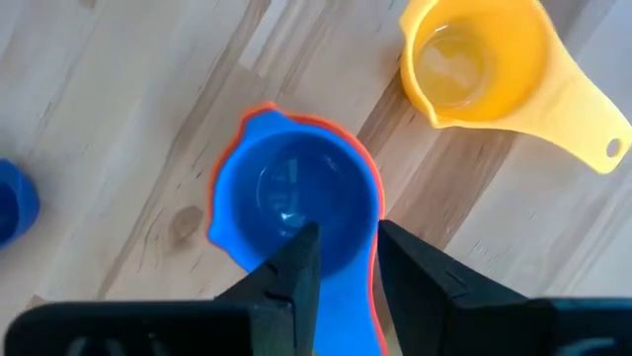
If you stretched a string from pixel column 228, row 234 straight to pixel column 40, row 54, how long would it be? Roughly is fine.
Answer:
179mm.
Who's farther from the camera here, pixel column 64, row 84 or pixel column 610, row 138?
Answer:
Pixel column 64, row 84.
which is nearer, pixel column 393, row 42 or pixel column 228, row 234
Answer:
Pixel column 228, row 234.
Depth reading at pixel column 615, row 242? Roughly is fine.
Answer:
204mm.
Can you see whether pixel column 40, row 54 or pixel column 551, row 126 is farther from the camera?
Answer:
Pixel column 40, row 54.
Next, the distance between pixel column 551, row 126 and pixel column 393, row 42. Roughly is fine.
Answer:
98mm.
